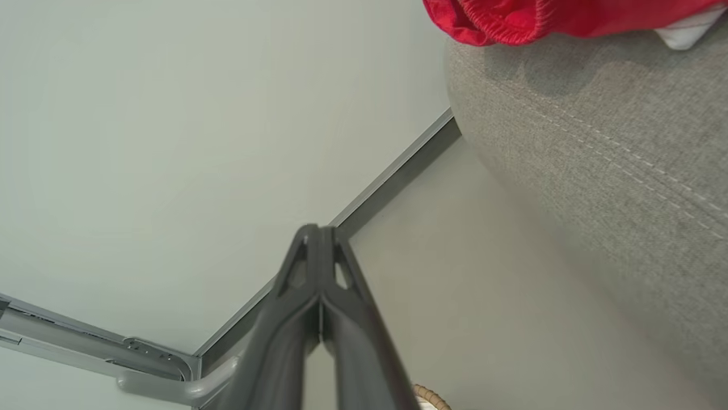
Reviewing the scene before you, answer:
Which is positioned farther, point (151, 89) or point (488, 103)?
point (151, 89)

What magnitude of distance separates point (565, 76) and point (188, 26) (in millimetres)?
481

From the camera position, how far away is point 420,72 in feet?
2.153

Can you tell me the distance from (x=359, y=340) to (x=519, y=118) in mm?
243

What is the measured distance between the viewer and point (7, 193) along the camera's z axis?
1.813 feet

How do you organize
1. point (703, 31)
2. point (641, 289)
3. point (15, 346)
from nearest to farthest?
1. point (703, 31)
2. point (641, 289)
3. point (15, 346)

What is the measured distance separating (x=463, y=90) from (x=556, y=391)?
35.3 cm

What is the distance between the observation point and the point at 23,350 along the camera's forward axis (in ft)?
1.924

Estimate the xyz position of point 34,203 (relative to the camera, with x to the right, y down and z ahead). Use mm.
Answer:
(-540, -2, 575)

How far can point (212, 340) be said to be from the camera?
875mm

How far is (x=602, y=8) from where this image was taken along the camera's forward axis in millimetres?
195

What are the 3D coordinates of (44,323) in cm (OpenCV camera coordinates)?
(-62.1, 23.2, 68.2)

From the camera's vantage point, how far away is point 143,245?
68.2 centimetres

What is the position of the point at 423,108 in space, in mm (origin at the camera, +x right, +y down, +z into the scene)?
(100, -164, 696)

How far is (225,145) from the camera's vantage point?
0.627 metres

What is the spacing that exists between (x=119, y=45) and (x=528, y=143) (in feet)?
1.728

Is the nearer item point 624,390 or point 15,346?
point 624,390

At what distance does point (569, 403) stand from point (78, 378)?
75.0 centimetres

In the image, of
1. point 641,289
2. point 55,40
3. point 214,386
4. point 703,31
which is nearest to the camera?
point 703,31

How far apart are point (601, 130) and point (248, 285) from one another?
2.387ft

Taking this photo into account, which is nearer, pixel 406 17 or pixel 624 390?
pixel 624 390

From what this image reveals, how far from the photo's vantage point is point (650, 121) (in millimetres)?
194

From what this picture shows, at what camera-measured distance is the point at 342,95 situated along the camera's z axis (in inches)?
25.22
